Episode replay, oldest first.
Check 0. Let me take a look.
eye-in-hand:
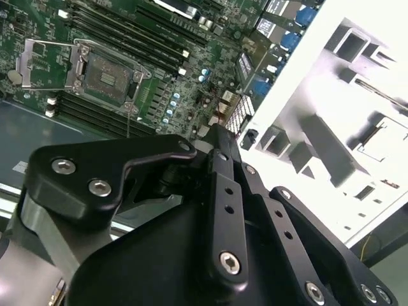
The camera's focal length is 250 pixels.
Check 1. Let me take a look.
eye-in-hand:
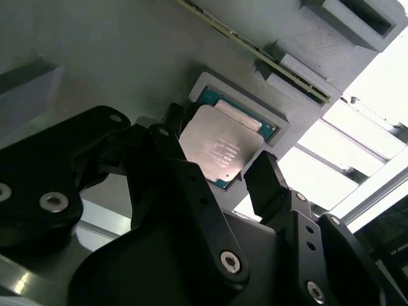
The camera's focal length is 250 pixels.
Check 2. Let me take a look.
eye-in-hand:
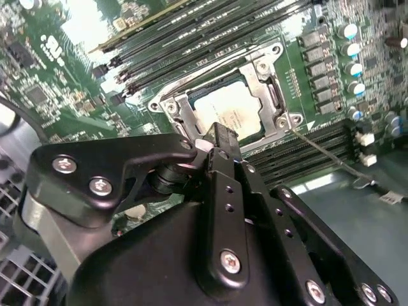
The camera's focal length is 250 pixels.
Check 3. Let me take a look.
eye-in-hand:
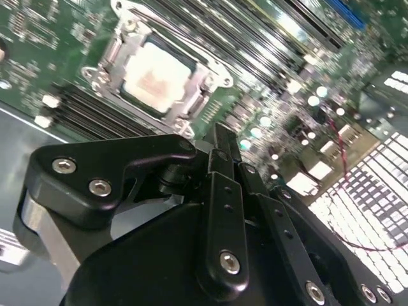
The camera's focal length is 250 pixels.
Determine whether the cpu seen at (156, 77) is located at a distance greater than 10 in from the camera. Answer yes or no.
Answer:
No
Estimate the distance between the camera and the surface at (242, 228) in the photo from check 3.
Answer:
Approx. 3.0 in
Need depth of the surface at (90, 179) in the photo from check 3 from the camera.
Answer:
Approx. 2.8 in
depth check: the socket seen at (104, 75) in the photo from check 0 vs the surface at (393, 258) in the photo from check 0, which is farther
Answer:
The surface at (393, 258) in the photo from check 0
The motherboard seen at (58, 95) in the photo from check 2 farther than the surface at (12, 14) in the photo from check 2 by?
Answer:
Approx. 1.1 in
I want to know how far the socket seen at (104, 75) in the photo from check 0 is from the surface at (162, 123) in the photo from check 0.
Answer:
Approx. 3.9 in
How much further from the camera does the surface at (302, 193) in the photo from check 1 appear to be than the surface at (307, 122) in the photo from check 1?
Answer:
Approx. 1.5 in
